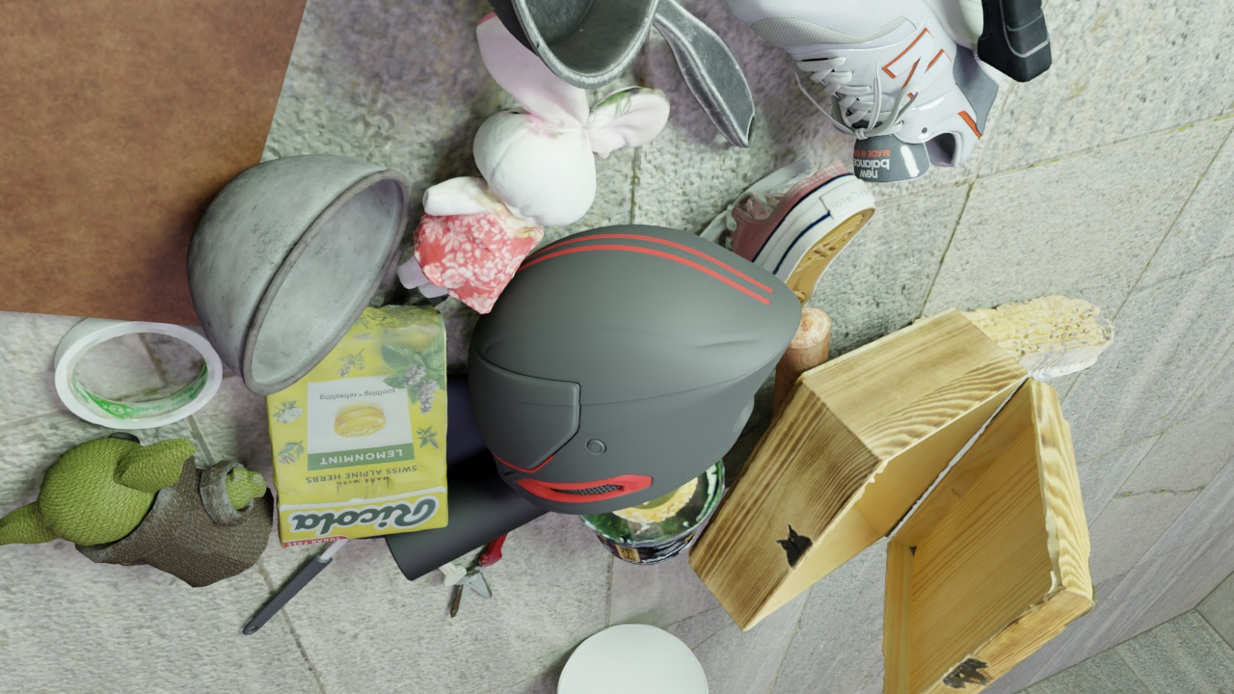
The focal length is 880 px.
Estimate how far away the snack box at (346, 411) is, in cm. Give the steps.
Opposite edges: (368, 307), (368, 537)
Actual size across the view: about 16.0 cm
Apparent size = 537 - 307 = 230 px
Depth = focal length * actual size / apparent size = 880 * 16.0 / 230 = 61.2 cm
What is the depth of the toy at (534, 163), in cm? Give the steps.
Opposite edges: (539, 58), (428, 298)
Actual size across the view: about 16.0 cm
Apparent size = sqrt((539 - 428)^2 + (298 - 58)^2) = 264 px
Depth = focal length * actual size / apparent size = 880 * 16.0 / 264 = 53.3 cm
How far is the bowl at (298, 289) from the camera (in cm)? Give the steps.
Opposite edges: (281, 157), (281, 390)
Actual size across the view: about 13.0 cm
Apparent size = 390 - 157 = 233 px
Depth = focal length * actual size / apparent size = 880 * 13.0 / 233 = 49.1 cm
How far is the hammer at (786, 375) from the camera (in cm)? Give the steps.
Opposite edges: (820, 308), (730, 486)
Actual size across the view: about 18.1 cm
Apparent size = sqrt((820 - 730)^2 + (486 - 308)^2) = 199 px
Depth = focal length * actual size / apparent size = 880 * 18.1 / 199 = 80.0 cm
